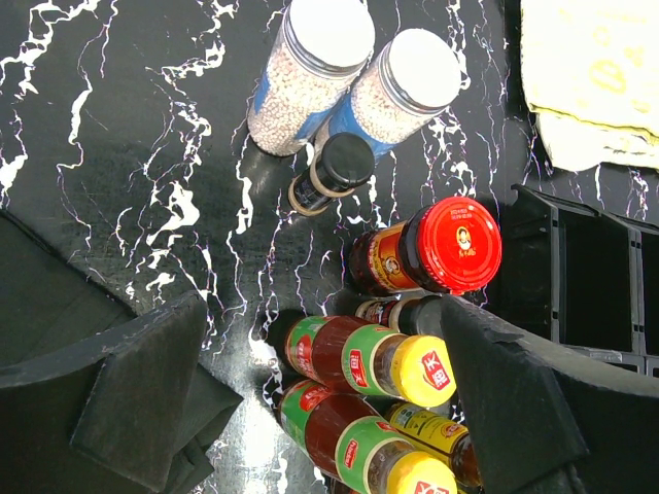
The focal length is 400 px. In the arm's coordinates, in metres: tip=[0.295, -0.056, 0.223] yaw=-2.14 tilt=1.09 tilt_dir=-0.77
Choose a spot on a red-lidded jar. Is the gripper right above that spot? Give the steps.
Red-lidded jar: pixel (445, 249)
Spot straight below the gripper: (238, 315)
Offset right in the image ≈ 0.113 m
Offset up in the image ≈ 0.043 m
Image right, in the arm's axes = (cos(yaw), sin(yaw)) = (cos(-2.14), sin(-2.14)) = (-0.539, -0.842)
Image up, in the arm's axes = (-sin(yaw), cos(yaw)) = (0.842, -0.539)
Move = offset right * image right + offset up * image up = 0.113 * (-0.539, -0.842) + 0.043 * (0.842, -0.539) = (-0.025, -0.118) m
Target = tip + move = (0.295, -0.056) + (-0.025, -0.118) = (0.270, -0.174) m
Distance to move = sqrt((-0.025)^2 + (-0.118)^2) = 0.121 m
Lined up (within 0.02 m)? 0.121 >= 0.02, so no
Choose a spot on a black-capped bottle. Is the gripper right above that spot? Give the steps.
Black-capped bottle: pixel (344, 167)
Spot straight below the gripper: (238, 315)
Offset right in the image ≈ 0.052 m
Offset up in the image ≈ 0.102 m
Image right, in the arm's axes = (cos(yaw), sin(yaw)) = (cos(-2.14), sin(-2.14)) = (-0.539, -0.842)
Image up, in the arm's axes = (-sin(yaw), cos(yaw)) = (0.842, -0.539)
Move = offset right * image right + offset up * image up = 0.052 * (-0.539, -0.842) + 0.102 * (0.842, -0.539) = (0.058, -0.099) m
Target = tip + move = (0.295, -0.056) + (0.058, -0.099) = (0.353, -0.155) m
Distance to move = sqrt(0.058^2 + (-0.099)^2) = 0.115 m
Lined up (within 0.02 m)? 0.115 >= 0.02, so no
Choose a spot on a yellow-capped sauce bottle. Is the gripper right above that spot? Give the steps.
Yellow-capped sauce bottle: pixel (436, 434)
Spot straight below the gripper: (238, 315)
Offset right in the image ≈ 0.143 m
Offset up in the image ≈ -0.091 m
Image right, in the arm's axes = (cos(yaw), sin(yaw)) = (cos(-2.14), sin(-2.14)) = (-0.539, -0.842)
Image up, in the arm's axes = (-sin(yaw), cos(yaw)) = (0.842, -0.539)
Move = offset right * image right + offset up * image up = 0.143 * (-0.539, -0.842) + (-0.091) * (0.842, -0.539) = (-0.154, -0.071) m
Target = tip + move = (0.295, -0.056) + (-0.154, -0.071) = (0.141, -0.127) m
Distance to move = sqrt((-0.154)^2 + (-0.071)^2) = 0.170 m
Lined up (within 0.02 m)? 0.170 >= 0.02, so no
